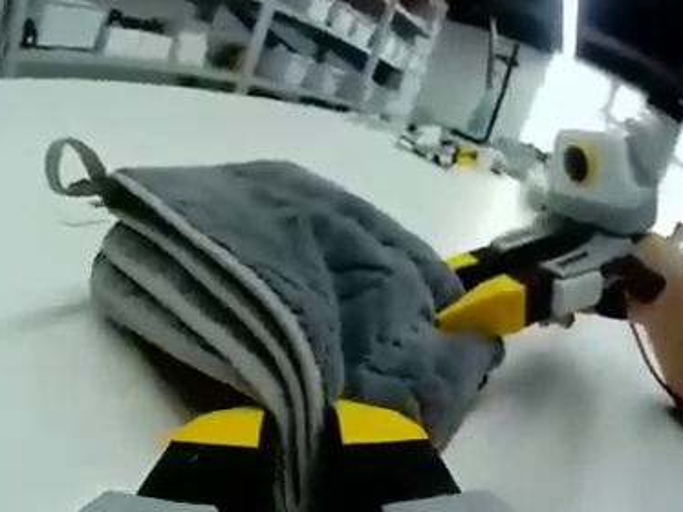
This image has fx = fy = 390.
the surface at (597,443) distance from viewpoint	8.6 inches
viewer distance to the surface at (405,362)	6.2 inches
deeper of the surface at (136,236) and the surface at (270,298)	The surface at (136,236)
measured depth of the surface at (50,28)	53.3 inches
